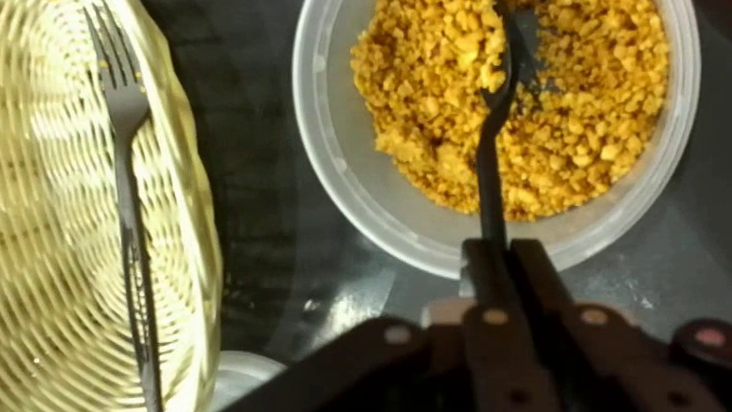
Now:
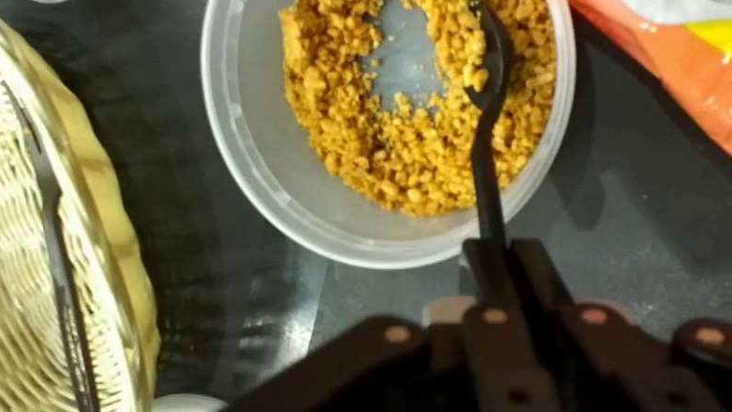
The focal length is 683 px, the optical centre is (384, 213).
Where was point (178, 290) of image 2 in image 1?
[244, 245]
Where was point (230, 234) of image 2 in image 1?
[309, 193]
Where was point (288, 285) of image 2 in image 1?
[360, 252]
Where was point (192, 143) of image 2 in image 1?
[280, 94]
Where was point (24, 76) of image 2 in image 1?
[128, 5]
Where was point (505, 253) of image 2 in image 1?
on the gripper
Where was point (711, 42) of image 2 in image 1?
out of view
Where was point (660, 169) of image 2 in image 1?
out of view
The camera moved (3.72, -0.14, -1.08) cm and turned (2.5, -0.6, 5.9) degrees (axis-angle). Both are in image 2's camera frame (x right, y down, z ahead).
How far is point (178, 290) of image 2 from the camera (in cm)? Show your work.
In image 1: (244, 245)
Lens distortion: small
With the camera's turn undone = (244, 245) rotated by (-2.5, 0.6, -5.9) degrees = (257, 289)
Shift in x = 257 - 178 = 79 px
Pixels from centre = 257 - 384 = -127 px
Depth = (focal length * move right - pixels from centre * move ahead) / shift = (683 * 3.72 - (-127) * (-1.08)) / 79 = (2540.76 - 137.16) / 79 = 2403.6 / 79 = 30.4 cm
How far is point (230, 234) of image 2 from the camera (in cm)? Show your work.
In image 1: (309, 193)
Lens distortion: small
With the camera's turn undone = (309, 193) rotated by (-2.5, 0.6, -5.9) degrees = (316, 230)
Shift in x = 316 - 230 = 86 px
Pixels from centre = 316 - 384 = -68 px
Depth = (focal length * move right - pixels from centre * move ahead) / shift = (683 * 3.72 - (-68) * (-1.08)) / 86 = (2540.76 - 73.44) / 86 = 2467.32 / 86 = 28.7 cm
